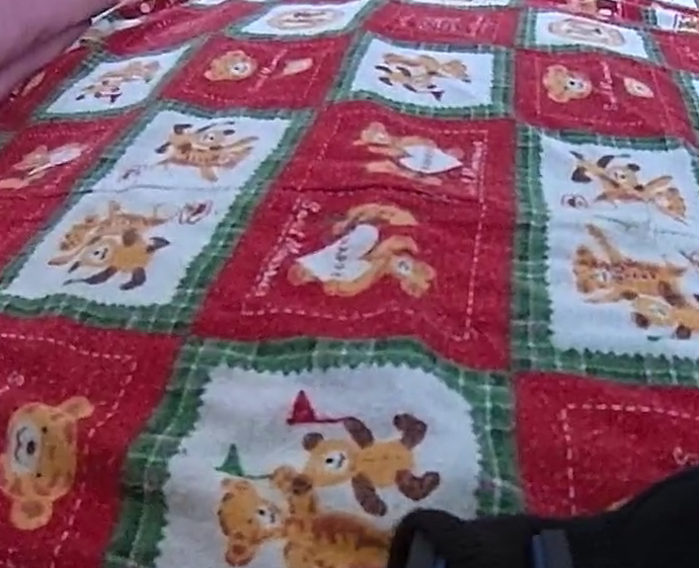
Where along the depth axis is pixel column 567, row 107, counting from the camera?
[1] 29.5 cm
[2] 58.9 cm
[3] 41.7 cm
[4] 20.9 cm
1

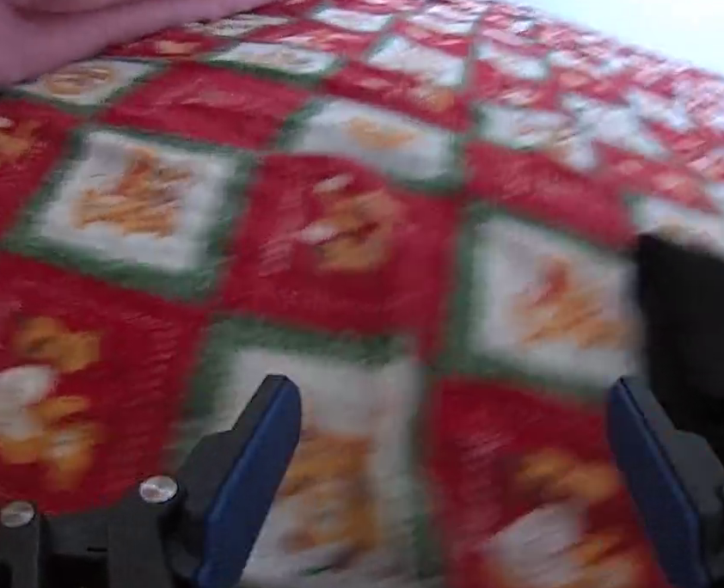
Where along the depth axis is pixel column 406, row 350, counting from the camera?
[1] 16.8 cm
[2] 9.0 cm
1

